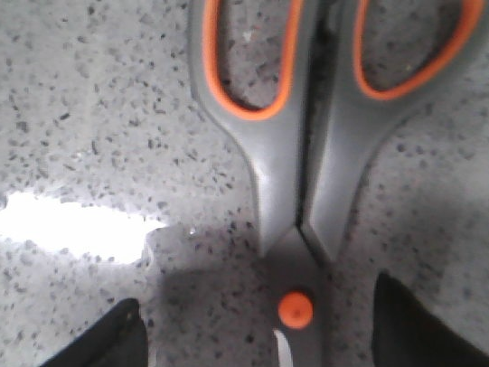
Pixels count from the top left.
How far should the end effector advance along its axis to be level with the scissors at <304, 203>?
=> 0.020 meters from the fingertips.
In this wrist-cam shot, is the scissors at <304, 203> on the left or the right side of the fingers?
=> Pretty sure it's right.
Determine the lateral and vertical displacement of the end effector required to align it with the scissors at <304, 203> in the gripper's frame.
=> The gripper should go 0.011 meters to the right and 0.027 meters up.
